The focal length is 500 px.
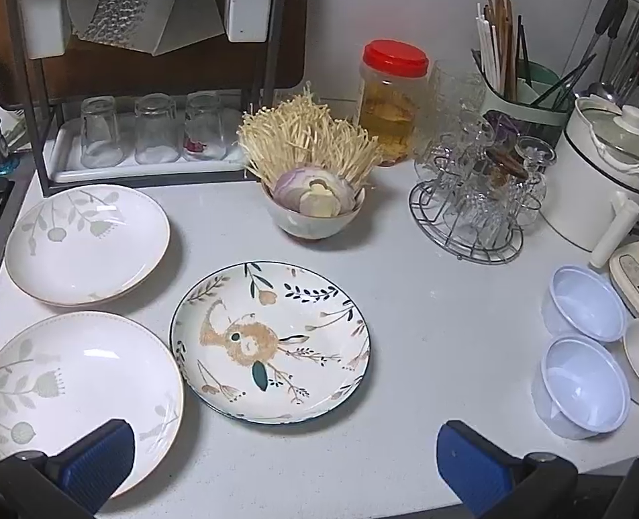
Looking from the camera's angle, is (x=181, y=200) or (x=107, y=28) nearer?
(x=107, y=28)

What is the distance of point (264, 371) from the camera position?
453 mm

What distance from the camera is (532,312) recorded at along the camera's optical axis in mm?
585

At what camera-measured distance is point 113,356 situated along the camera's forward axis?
0.426 meters

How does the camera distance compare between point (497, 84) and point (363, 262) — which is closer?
point (363, 262)

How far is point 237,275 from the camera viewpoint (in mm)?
509

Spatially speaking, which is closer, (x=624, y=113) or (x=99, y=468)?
(x=99, y=468)

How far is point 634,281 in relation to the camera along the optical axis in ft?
2.023

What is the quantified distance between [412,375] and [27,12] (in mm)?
557

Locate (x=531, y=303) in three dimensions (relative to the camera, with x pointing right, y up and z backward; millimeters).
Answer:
(268, -50, -594)

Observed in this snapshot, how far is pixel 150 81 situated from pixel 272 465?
0.495 m

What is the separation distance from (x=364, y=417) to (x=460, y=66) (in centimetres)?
54.1

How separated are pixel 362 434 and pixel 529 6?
692 millimetres

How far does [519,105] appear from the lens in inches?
27.00

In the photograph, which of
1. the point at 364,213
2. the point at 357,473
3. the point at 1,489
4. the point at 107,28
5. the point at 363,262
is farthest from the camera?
the point at 364,213

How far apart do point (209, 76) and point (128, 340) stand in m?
0.372

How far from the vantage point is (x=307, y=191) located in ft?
1.709

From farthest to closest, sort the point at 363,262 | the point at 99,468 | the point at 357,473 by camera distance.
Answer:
1. the point at 363,262
2. the point at 357,473
3. the point at 99,468

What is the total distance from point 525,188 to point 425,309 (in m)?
0.207

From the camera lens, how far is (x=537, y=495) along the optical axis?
78mm

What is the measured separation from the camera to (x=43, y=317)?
0.457 m

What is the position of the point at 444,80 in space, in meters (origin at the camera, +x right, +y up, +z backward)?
(0.184, 0.265, -0.692)

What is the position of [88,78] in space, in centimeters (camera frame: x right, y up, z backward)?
(-29.7, 24.6, -58.2)
